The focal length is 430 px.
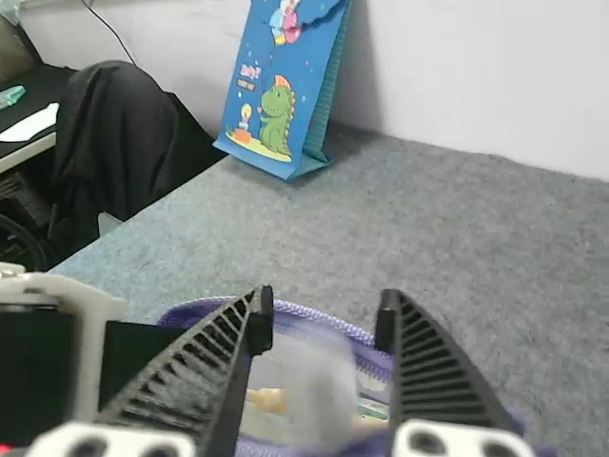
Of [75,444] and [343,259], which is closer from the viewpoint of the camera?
[75,444]

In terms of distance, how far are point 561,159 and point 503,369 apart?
25.1 centimetres

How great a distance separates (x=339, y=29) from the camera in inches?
20.08

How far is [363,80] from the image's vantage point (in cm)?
58.3

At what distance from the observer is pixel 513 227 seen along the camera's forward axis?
42.0cm

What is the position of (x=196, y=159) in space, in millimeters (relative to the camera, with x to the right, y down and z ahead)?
(-198, -124, 828)

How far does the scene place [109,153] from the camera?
0.835 metres

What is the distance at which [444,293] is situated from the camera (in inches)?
15.15

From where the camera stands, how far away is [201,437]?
0.079 metres

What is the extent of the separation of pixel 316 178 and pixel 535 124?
10.66 inches

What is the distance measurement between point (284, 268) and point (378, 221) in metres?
0.119

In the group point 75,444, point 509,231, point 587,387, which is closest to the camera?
point 75,444

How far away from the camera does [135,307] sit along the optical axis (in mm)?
500

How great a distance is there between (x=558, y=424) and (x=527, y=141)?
0.987 feet

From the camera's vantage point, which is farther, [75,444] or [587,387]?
[587,387]

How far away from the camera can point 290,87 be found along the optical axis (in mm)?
570

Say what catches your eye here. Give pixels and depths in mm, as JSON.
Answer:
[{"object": "white wall", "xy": [496, 67], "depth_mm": 447}]

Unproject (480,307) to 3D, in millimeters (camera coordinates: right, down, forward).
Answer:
(150, 70, 362)
